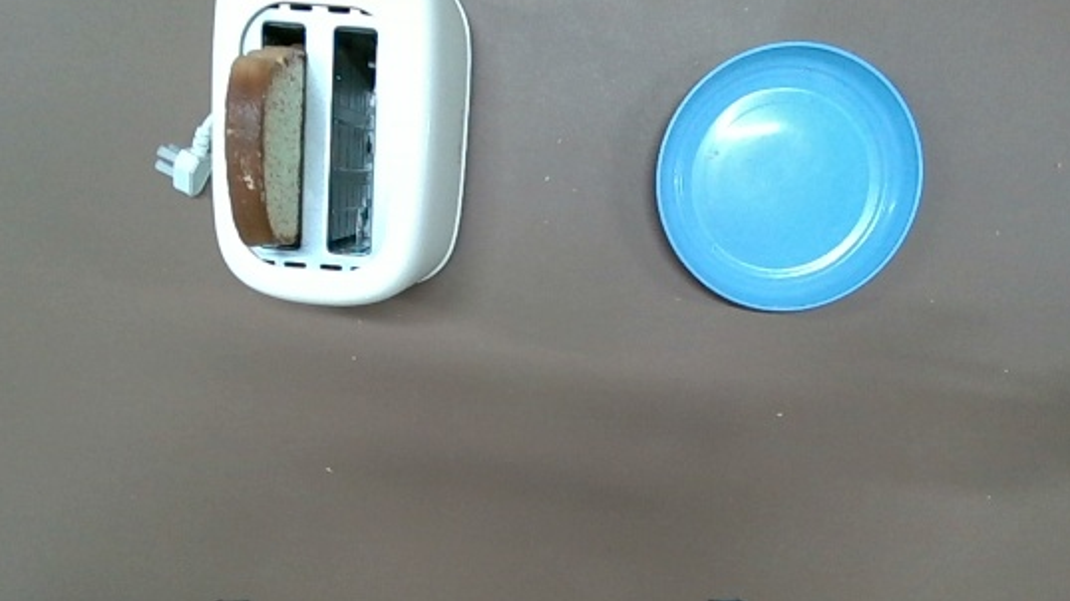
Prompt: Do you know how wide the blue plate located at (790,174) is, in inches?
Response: Around 7.8 in.

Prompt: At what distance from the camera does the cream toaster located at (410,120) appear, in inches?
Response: Around 17.4 in.

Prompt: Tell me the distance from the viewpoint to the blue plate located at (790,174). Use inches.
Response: Around 23.1 in.

